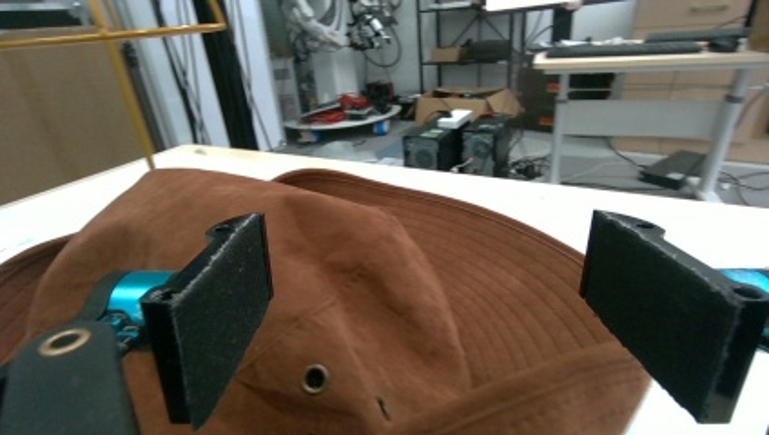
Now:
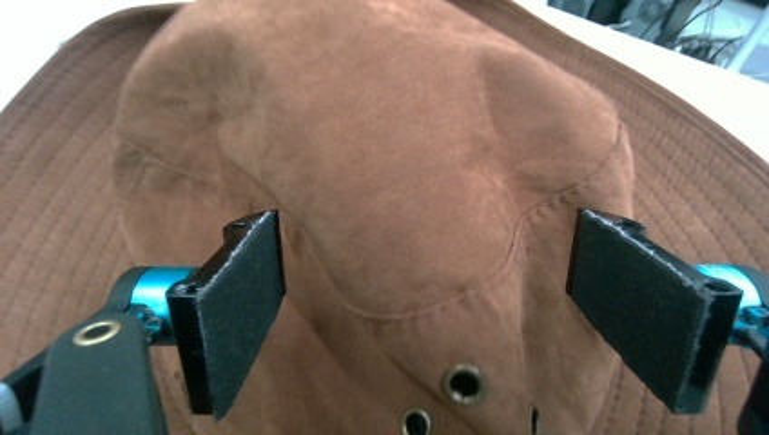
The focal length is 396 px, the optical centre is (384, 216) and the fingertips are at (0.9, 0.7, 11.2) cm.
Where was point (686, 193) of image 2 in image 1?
[501, 263]
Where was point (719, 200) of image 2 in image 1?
[519, 261]
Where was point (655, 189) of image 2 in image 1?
[482, 267]
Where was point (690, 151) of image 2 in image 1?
[493, 236]
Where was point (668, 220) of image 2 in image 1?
[495, 284]
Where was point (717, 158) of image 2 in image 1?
[509, 235]
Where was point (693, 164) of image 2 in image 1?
[498, 243]
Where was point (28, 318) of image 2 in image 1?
out of view
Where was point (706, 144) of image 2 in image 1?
[500, 228]
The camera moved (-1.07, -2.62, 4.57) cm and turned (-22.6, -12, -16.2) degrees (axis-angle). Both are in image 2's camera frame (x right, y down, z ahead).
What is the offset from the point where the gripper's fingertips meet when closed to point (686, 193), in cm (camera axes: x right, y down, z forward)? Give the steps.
In image 1: (501, 263)
Lens distortion: small
Corrected for the turn = (501, 263) rotated by (22.6, 12, 16.2) degrees = (604, 150)
Shift in x = 604 - 686 = -82 px
Pixels from centre = 604 - 384 = 220 px
Depth = (focal length * move right - pixels from centre * move ahead) / shift = (396 * (-1.07) - 220 * 4.57) / (-82) = (-423.72 - 1005.4) / (-82) = -1429.12 / (-82) = 17.4 cm
Right of the camera ≈ 13.4 cm
Down from the camera ≈ -1.1 cm
From the fingertips = (right, down, depth) - fingertips = (13.4, -1.1, 17.4) - (0.9, 0.7, 11.2) = (12.5, -1.8, 6.2) cm
Between the fingers? no
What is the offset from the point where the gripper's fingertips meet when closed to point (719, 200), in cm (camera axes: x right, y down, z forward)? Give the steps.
In image 1: (519, 261)
Lens distortion: small
Corrected for the turn = (519, 261) rotated by (22.6, 12, 16.2) degrees = (626, 154)
Shift in x = 626 - 719 = -93 px
Pixels from centre = 626 - 384 = 242 px
Depth = (focal length * move right - pixels from centre * move ahead) / shift = (396 * (-1.07) - 242 * 4.57) / (-93) = (-423.72 - 1105.94) / (-93) = -1529.66 / (-93) = 16.4 cm
Right of the camera = (x - centre x) * depth / focal length = (719 - 384) * 16.4 / 396 = 13.9 cm
Down from the camera = (y - centre y) * depth / focal length = (200 - 216) * 16.4 / 396 = -0.7 cm
From the fingertips = (right, down, depth) - fingertips = (13.9, -0.7, 16.4) - (0.9, 0.7, 11.2) = (13.0, -1.4, 5.2) cm
Between the fingers? no
